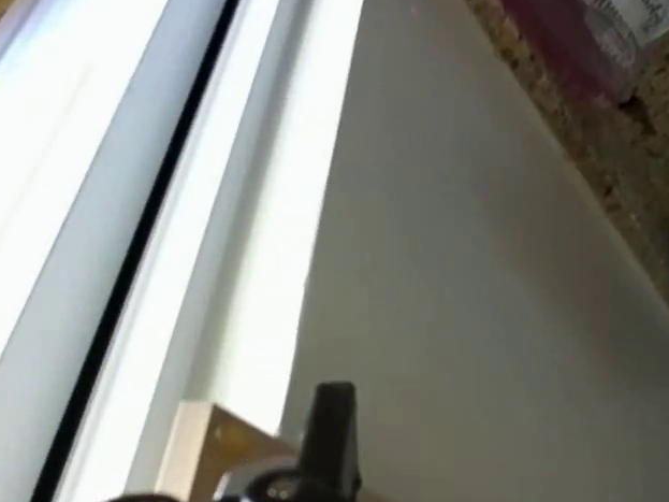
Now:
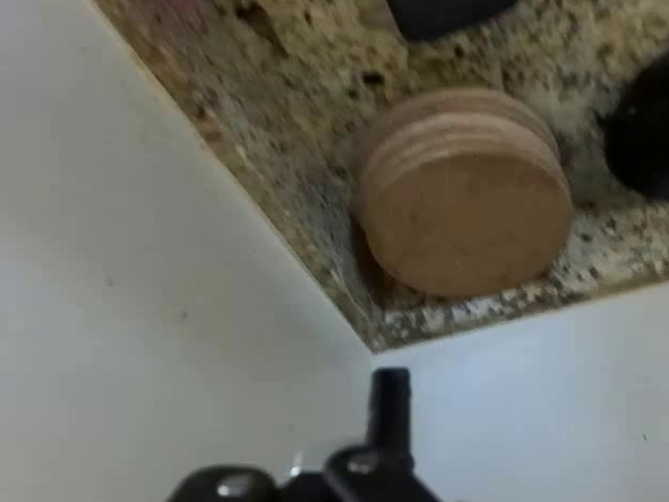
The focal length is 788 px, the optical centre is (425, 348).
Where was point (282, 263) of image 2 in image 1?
[654, 304]
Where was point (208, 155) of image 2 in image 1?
[606, 222]
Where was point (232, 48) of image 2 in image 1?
[616, 133]
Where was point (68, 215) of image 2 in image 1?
[564, 287]
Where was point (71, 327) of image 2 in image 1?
[580, 370]
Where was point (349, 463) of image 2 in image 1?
on the gripper
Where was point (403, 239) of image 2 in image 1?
out of view
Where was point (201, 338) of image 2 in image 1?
[630, 371]
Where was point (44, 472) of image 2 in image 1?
[591, 476]
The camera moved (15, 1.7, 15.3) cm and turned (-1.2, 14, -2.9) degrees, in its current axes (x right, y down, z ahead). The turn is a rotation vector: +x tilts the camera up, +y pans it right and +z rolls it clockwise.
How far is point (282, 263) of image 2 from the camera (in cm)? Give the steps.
In image 1: (654, 304)
Lens distortion: small
With the camera's turn undone = (654, 304) rotated by (1.2, -14, 2.9) degrees = (458, 296)
Parallax in x = 458 - 282 = 176 px
Pixels from centre = 458 - 425 = 33 px
Depth = (focal length * move right - pixels from centre * move ahead) / parallax = (788 * 15 - 33 * 15.3) / 176 = (11820 - 504.9) / 176 = 11315.1 / 176 = 64.3 cm
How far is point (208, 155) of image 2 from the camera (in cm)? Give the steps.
In image 1: (606, 222)
Lens distortion: small
With the camera's turn undone = (606, 222) rotated by (1.2, -14, 2.9) degrees = (417, 213)
Parallax in x = 417 - 208 = 209 px
Pixels from centre = 417 - 425 = -8 px
Depth = (focal length * move right - pixels from centre * move ahead) / parallax = (788 * 15 - (-8) * 15.3) / 209 = (11820 - (-122.4)) / 209 = 11942.4 / 209 = 57.1 cm
